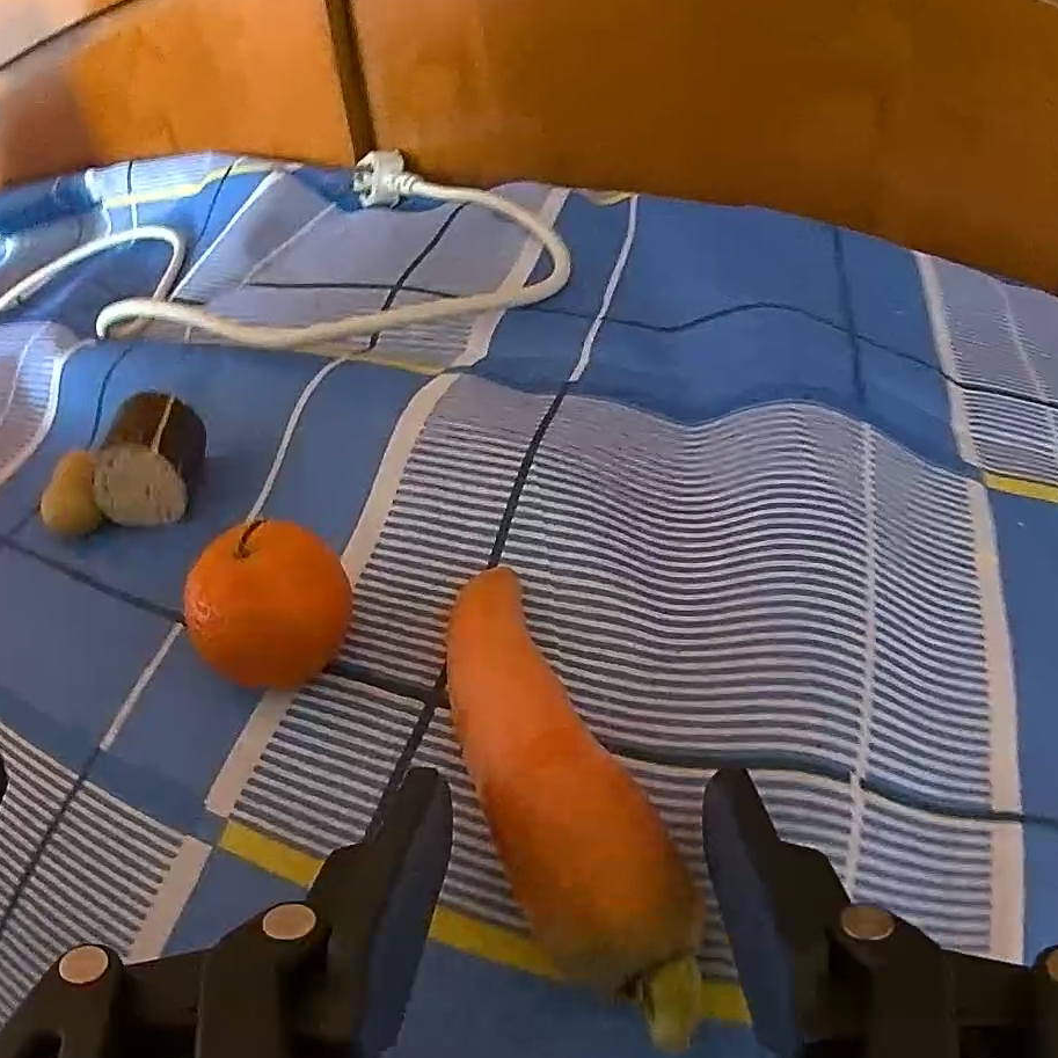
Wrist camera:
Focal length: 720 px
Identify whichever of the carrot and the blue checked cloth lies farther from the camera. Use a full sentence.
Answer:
Between the carrot and the blue checked cloth, the one lying at greater depth is the blue checked cloth.
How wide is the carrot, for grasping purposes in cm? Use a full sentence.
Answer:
The real-world width of the carrot is close to 2.6 centimetres.
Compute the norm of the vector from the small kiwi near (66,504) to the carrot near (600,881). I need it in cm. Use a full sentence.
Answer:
The small kiwi near (66,504) and the carrot near (600,881) sit about 19.1 centimetres from each other.
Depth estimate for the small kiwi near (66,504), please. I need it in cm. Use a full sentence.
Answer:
Measured from the camera, the small kiwi near (66,504) is 17.9 centimetres away.
